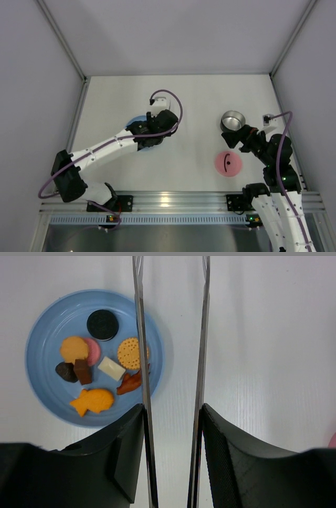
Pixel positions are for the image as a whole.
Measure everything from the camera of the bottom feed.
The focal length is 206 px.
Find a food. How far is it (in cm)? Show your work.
Pixel: (93, 401)
Edge pixels: (71, 405), (113, 396)
Apparent size = √((113 - 71)² + (405 - 396)²) = 43 px
Physical size ≈ 6.2 cm
Depth = focal length · physical size / apparent size = 206 · 6.2 / 43 = 29.7 cm
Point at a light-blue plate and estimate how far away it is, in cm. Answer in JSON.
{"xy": [58, 324], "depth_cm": 30.7}
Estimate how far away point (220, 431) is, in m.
0.093
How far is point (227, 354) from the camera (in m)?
0.321
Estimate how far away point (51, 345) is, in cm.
30.8
